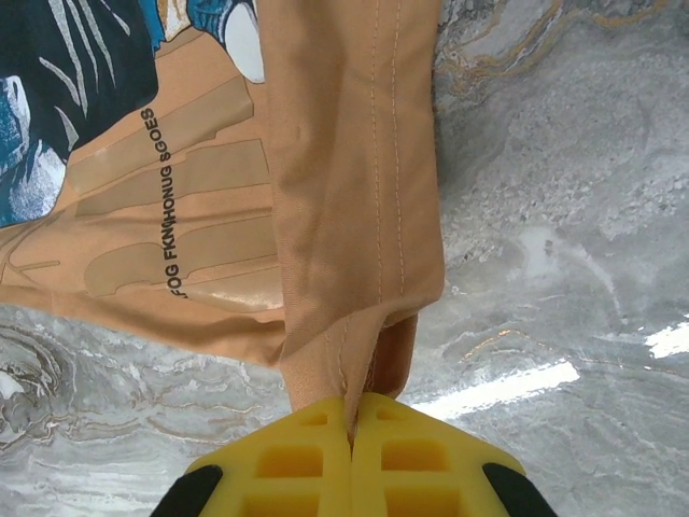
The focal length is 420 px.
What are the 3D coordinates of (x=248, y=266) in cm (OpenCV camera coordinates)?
(-3.9, 0.3, 16.7)

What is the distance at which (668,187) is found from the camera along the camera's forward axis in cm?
12.4

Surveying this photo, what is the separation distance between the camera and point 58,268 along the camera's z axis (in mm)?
192

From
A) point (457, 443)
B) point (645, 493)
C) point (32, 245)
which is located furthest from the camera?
point (32, 245)

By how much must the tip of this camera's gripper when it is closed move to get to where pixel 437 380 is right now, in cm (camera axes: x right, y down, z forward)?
(3.4, 1.2, 7.0)

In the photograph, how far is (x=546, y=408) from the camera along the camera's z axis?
0.499ft

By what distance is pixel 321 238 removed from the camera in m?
0.14

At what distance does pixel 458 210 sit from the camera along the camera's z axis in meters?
0.14

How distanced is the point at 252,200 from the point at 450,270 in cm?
8.0

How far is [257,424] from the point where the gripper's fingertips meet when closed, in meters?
0.12

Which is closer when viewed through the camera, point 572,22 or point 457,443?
point 457,443

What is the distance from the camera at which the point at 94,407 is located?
0.23m

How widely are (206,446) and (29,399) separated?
124 mm

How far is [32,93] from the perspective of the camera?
188 mm

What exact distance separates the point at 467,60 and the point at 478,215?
5.0 centimetres

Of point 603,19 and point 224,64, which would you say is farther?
point 224,64

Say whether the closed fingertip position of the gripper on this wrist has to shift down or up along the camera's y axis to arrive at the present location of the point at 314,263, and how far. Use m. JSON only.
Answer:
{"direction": "up", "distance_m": 0.034}

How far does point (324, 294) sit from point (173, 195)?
81mm

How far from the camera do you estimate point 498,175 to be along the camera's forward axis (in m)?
0.14

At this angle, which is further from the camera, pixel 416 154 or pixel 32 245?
pixel 32 245

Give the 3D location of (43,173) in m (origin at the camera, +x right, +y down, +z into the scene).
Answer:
(-0.141, -0.040, 0.195)

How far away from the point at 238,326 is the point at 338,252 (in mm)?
64

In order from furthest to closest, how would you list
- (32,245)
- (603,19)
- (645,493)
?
(32,245) → (645,493) → (603,19)

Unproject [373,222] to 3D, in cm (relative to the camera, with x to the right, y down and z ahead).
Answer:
(0.9, -1.3, 14.6)

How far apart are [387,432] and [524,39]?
0.12 meters

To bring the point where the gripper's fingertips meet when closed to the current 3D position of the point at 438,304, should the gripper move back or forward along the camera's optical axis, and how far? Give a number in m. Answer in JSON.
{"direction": "forward", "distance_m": 0.062}

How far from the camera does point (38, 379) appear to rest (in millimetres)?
241
